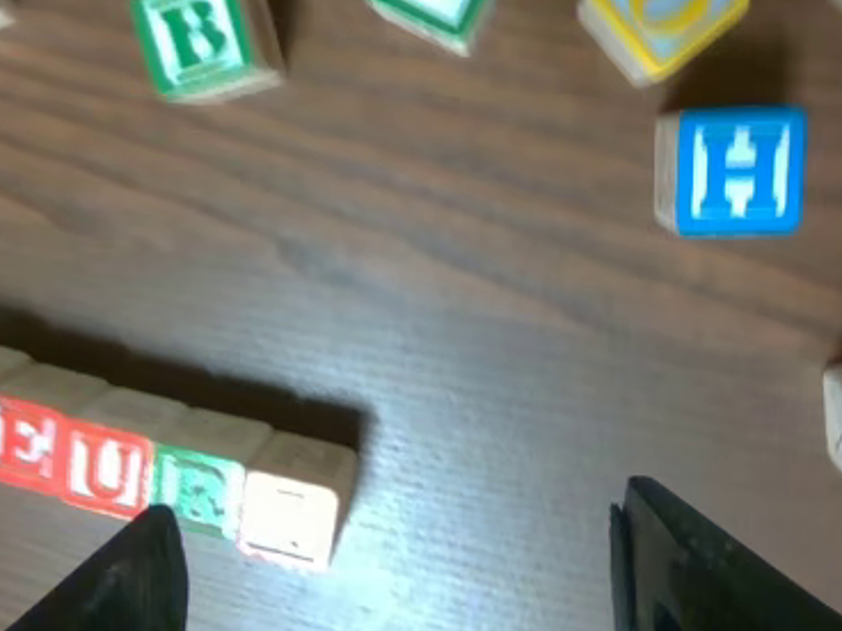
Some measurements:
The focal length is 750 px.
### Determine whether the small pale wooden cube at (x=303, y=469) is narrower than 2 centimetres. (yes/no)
No.

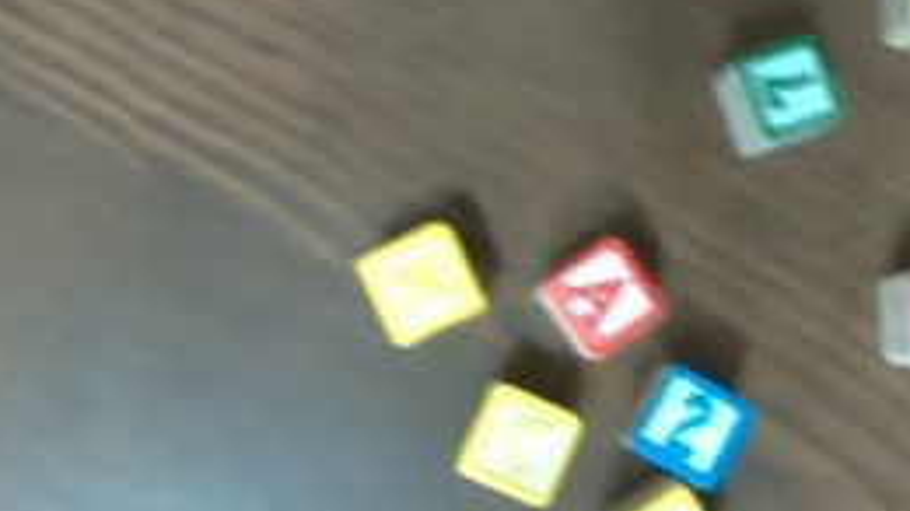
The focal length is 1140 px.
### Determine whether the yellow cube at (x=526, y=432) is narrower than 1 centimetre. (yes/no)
No.

